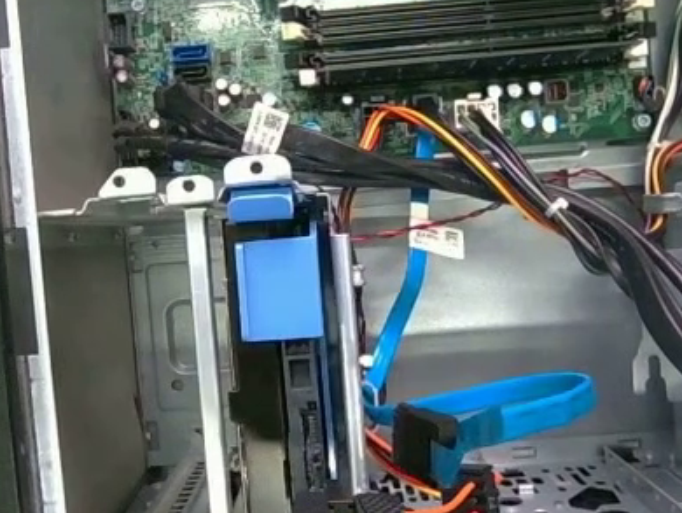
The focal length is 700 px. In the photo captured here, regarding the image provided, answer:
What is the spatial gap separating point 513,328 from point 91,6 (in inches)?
9.53

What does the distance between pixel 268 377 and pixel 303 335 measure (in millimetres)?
16

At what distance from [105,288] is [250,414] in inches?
5.33

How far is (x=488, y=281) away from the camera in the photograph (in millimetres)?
341

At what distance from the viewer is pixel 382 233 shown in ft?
1.096

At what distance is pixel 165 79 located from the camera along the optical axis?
0.311 metres

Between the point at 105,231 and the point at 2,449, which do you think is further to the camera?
the point at 105,231

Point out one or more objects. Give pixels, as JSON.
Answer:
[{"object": "blue data cable", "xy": [478, 408]}]

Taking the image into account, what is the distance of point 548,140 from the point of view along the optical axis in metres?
0.323

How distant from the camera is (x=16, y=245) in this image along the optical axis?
16.8 centimetres

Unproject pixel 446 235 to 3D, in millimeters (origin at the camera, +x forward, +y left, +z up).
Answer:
(279, -42, 8)

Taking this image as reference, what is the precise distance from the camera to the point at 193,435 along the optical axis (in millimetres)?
335

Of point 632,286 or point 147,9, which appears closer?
point 632,286

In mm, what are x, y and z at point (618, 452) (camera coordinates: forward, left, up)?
(338, -132, -94)

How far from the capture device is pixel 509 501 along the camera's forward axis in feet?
0.979

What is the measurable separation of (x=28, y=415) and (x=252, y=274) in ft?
0.218

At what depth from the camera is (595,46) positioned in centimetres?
29.5
